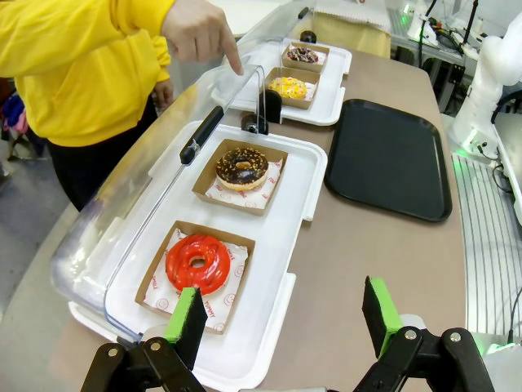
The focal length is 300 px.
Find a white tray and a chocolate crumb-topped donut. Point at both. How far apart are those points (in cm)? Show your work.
White tray: pixel (323, 112), depth ≈ 67.4 cm
Chocolate crumb-topped donut: pixel (241, 169), depth ≈ 51.8 cm
Offset in the image plane ≈ 24.0 cm
Depth offset = 67.4 − 51.8 = 15.6 cm
Distance = √(offset in the image plane² + depth offset²) = √(24.0² + 15.6²) = 28.6 cm
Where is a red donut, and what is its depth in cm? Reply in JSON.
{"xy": [209, 277], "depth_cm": 38.5}
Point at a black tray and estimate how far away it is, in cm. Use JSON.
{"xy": [387, 165], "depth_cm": 57.5}
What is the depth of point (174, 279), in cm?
38.3
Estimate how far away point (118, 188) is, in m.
0.297
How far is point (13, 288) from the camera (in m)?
1.297
